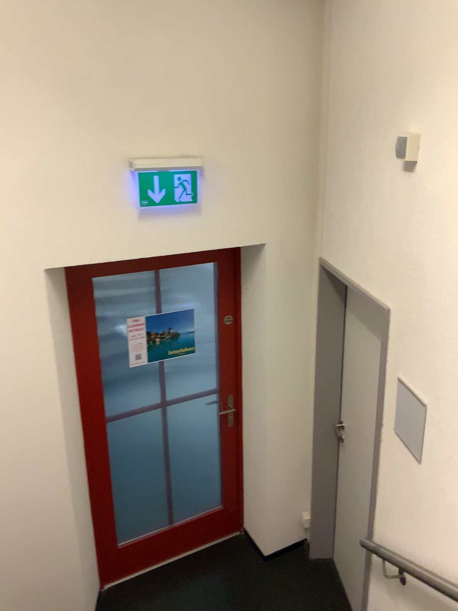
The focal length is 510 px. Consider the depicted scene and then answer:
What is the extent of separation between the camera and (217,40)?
2346 mm

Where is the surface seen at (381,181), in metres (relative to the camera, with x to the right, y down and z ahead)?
(0.58, -0.44, 1.90)

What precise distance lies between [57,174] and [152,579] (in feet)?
8.28

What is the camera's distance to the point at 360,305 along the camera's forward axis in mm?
2562

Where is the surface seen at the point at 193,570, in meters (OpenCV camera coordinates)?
(-0.23, 1.76, 3.27)

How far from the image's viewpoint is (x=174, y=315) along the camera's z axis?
300 cm

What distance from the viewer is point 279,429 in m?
3.10

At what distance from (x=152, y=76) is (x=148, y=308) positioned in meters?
1.26

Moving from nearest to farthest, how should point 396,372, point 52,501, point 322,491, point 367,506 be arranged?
point 396,372 → point 367,506 → point 52,501 → point 322,491

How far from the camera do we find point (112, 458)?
3014 millimetres

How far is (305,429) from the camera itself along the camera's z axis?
325 cm

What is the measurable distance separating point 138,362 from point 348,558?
1662 mm

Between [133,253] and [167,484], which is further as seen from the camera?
[167,484]

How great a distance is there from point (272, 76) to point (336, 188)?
0.65 metres

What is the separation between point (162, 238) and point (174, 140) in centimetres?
46

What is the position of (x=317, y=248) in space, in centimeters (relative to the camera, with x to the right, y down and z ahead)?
(50, -28, 284)

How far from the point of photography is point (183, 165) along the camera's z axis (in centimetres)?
239

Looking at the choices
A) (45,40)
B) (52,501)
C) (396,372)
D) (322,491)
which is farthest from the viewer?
(322,491)

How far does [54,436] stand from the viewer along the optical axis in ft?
7.96

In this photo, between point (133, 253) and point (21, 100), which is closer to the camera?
point (21, 100)

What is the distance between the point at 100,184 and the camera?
2.25 m

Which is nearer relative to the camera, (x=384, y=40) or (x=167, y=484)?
(x=384, y=40)

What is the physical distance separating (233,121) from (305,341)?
134 cm
